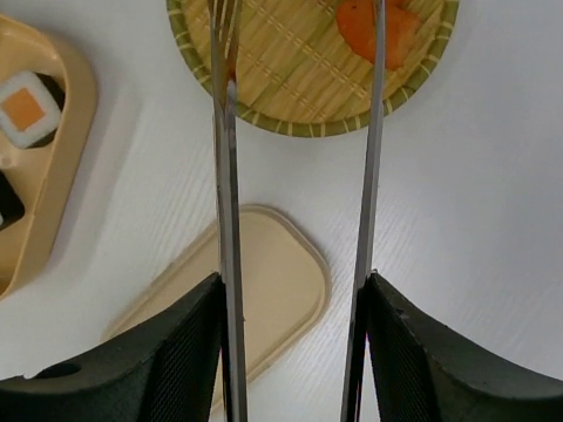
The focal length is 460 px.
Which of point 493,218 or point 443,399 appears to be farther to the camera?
point 493,218

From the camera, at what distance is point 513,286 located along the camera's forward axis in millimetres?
321

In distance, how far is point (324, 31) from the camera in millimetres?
294

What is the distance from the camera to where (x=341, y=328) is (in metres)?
0.34

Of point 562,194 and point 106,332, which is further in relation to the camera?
point 106,332

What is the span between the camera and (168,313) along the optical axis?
0.11 metres

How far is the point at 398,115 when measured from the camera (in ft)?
1.01

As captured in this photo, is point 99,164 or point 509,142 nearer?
point 509,142

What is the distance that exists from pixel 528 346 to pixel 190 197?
27.0cm

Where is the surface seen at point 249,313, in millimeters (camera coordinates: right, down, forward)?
(-23, 74, 331)

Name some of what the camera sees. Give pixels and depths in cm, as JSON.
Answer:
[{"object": "round woven plate", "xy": [282, 73], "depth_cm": 29.6}]

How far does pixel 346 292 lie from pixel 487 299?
0.10 m

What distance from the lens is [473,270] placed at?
12.66 inches

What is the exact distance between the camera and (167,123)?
0.32 m

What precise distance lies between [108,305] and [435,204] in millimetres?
250

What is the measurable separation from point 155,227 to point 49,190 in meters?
0.07

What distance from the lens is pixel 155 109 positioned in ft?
1.05

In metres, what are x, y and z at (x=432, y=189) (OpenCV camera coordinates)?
(0.105, -0.015, 0.314)
